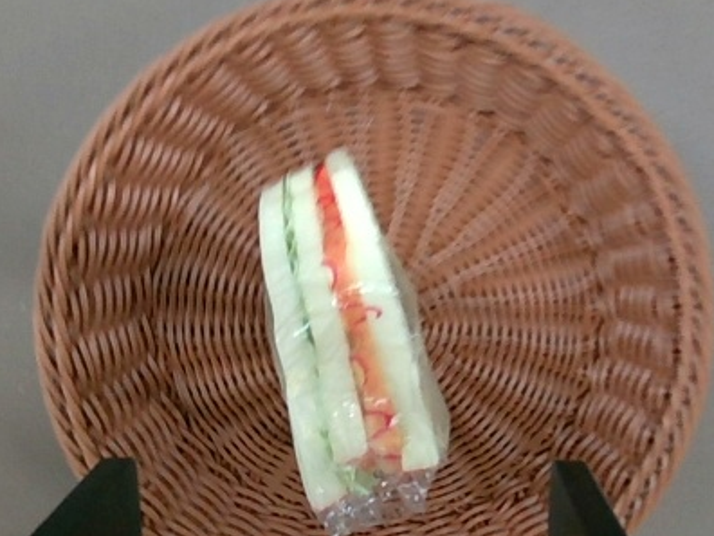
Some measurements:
Are the camera and pixel (256,204) separated by more than 210 millimetres?

Yes.

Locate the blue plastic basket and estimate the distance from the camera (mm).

No blue plastic basket in this image.

Please tell me the depth of the basket near (577,168) as seen from the camera.

313 millimetres.

Camera-to-pixel (22,268) range?

358 millimetres.

